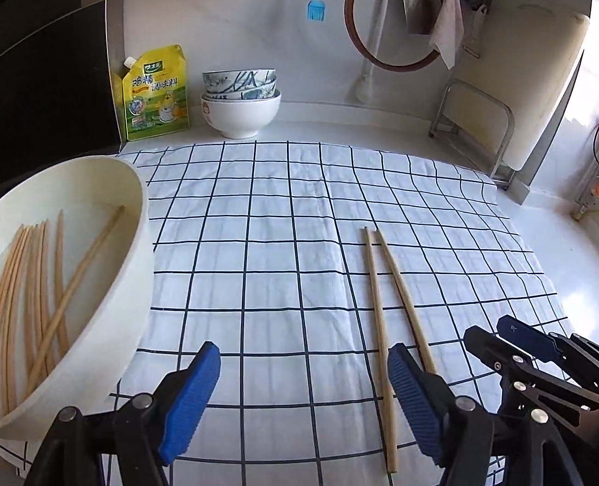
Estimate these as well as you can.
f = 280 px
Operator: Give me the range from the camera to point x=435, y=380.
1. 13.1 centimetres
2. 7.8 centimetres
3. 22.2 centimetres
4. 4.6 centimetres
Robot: 2
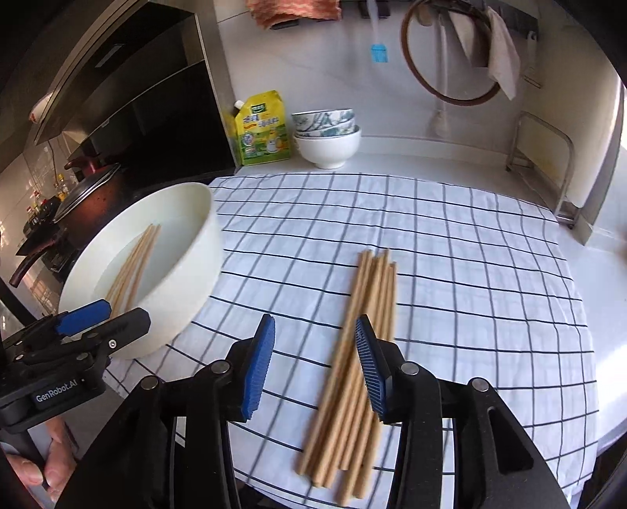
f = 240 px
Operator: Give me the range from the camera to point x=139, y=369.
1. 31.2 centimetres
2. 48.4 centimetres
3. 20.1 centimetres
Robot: 3
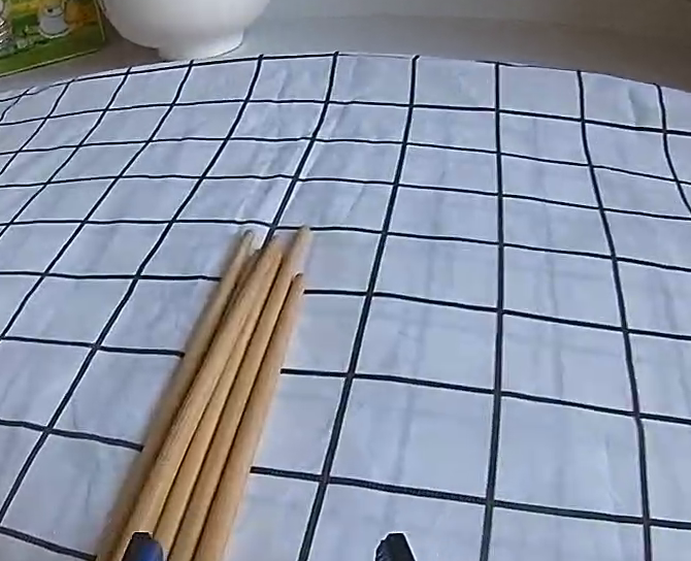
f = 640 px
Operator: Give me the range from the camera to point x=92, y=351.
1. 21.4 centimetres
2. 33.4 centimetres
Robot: 1
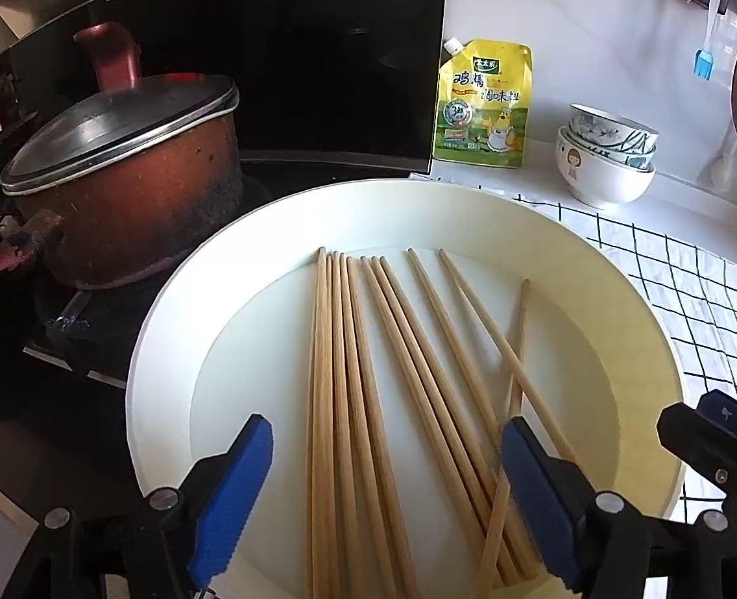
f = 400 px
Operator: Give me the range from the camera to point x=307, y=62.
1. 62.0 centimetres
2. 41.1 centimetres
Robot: 2
